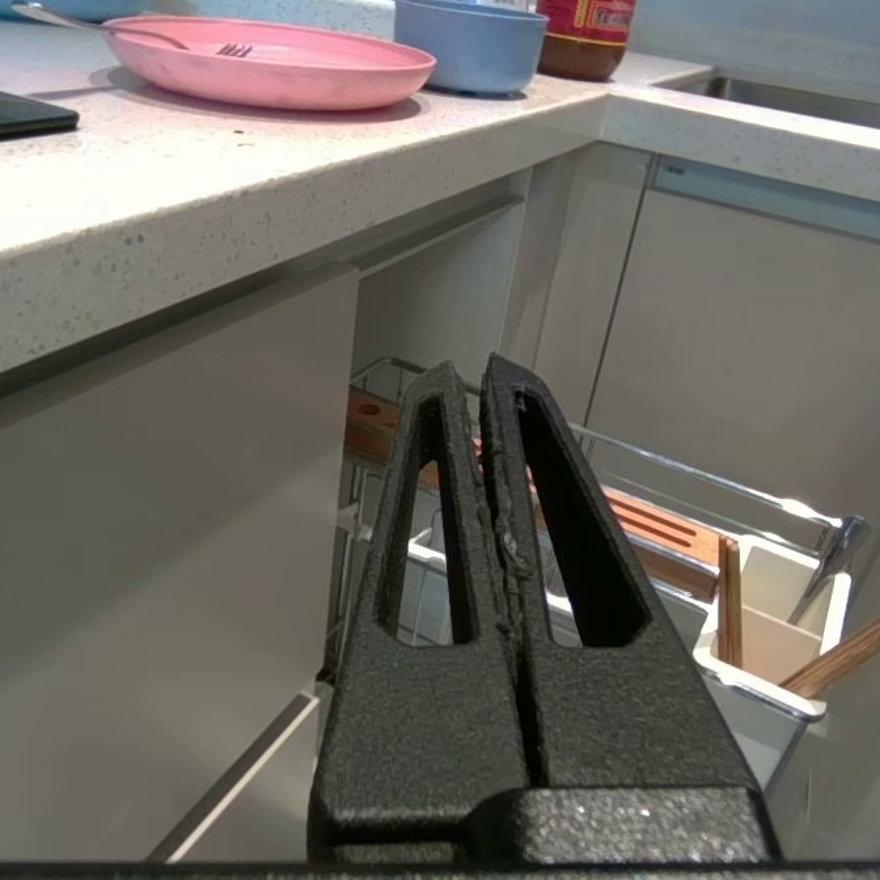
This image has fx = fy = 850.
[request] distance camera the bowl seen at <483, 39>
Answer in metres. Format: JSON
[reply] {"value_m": 0.586}
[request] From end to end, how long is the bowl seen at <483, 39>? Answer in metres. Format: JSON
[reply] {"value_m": 0.107}
